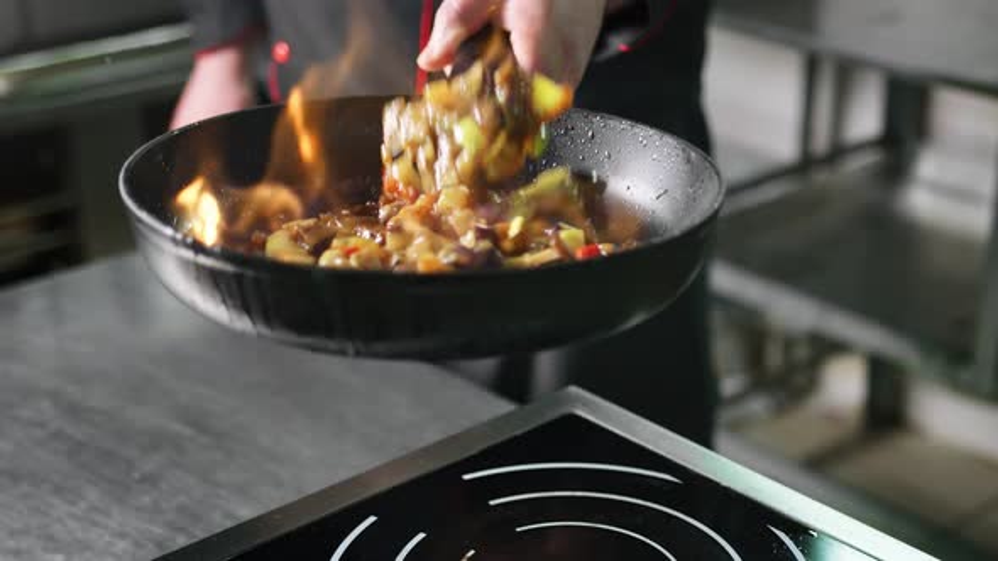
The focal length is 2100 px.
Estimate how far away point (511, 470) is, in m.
1.166
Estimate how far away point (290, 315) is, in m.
0.970
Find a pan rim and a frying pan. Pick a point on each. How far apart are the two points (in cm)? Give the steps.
Pan rim: pixel (403, 274), depth ≈ 94.3 cm
Frying pan: pixel (425, 299), depth ≈ 94.9 cm
Gap across the image ≈ 1.5 cm
Depth gap = 94.9 - 94.3 = 0.6 cm
Total distance = √(gap across the image² + depth gap²) = √(1.5² + 0.6²) = 1.6 cm
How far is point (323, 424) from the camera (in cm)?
130.0
